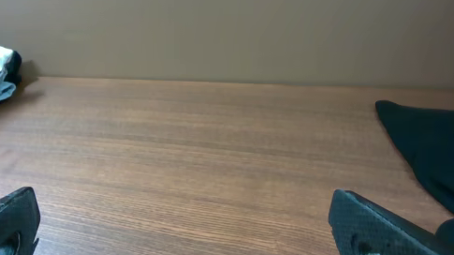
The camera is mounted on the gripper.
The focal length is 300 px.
With the gripper as reference, the black garment located at <446, 154> sits to the right.
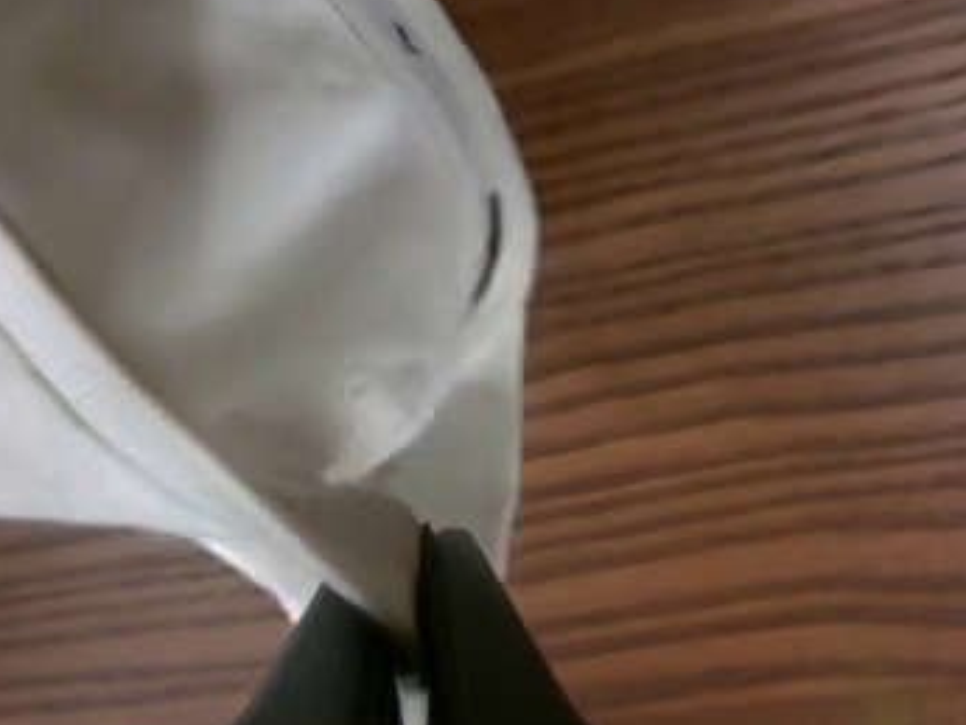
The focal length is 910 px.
With the gripper as reference, the white fabric located at <71, 152> sits to the left.
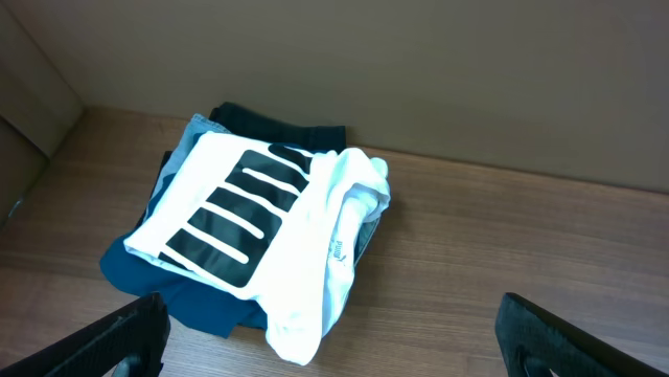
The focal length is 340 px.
With the gripper as reference, the blue garment located at <204, 298> sits to the left.
